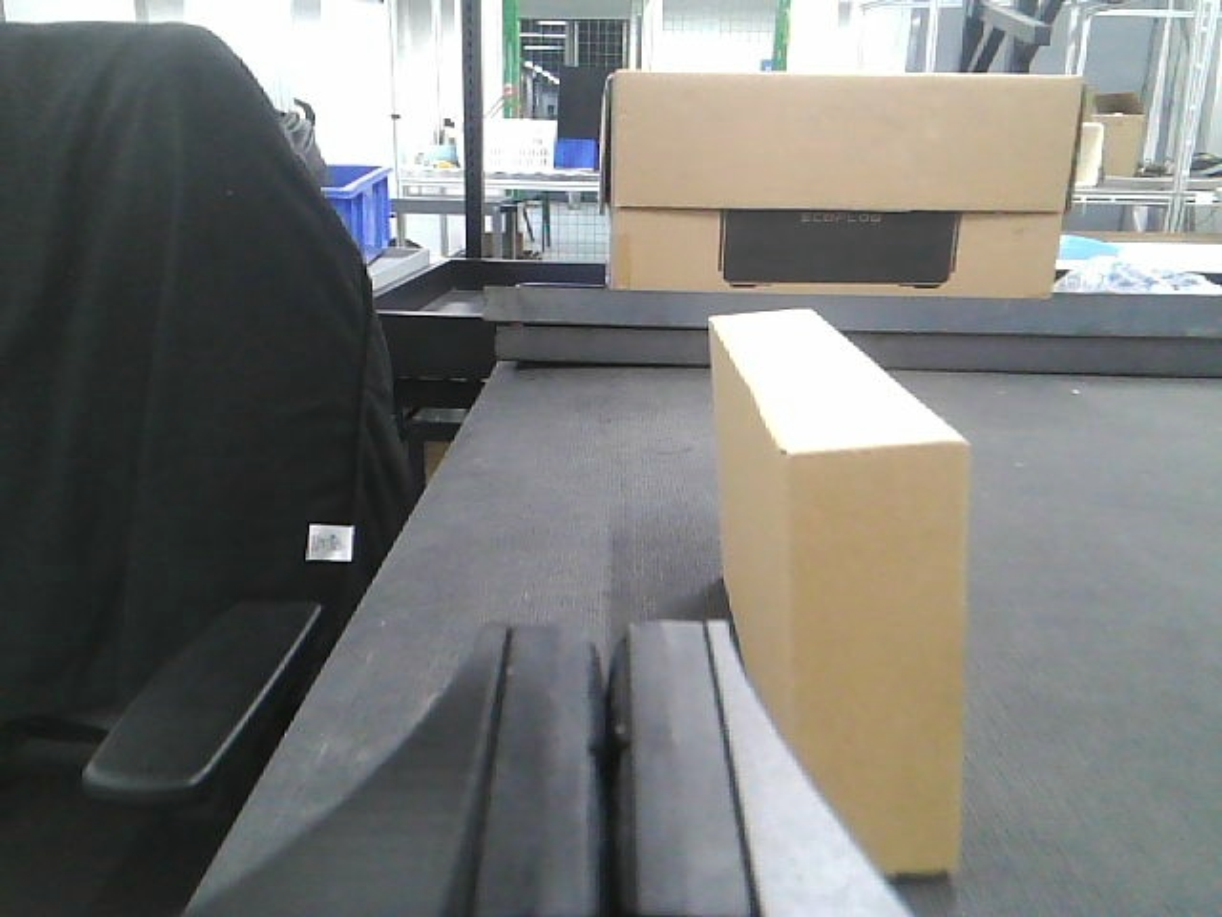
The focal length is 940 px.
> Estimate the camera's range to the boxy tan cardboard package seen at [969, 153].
94.6 centimetres or so.
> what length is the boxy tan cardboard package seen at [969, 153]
Around 46.8 centimetres, longest side.
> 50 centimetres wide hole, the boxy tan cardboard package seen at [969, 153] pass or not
Yes.
